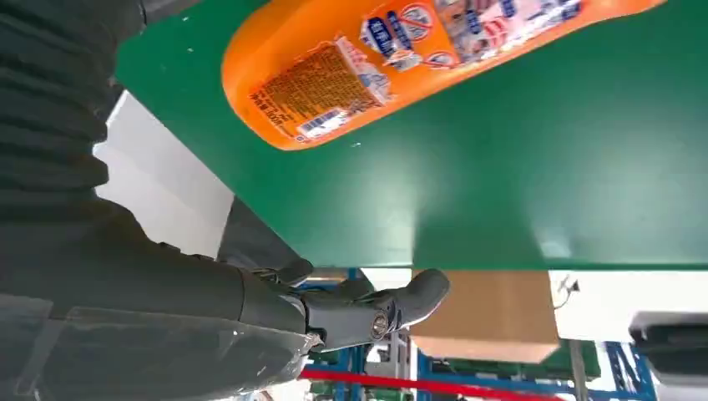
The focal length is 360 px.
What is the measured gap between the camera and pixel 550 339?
0.519 meters

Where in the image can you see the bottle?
(418,58)
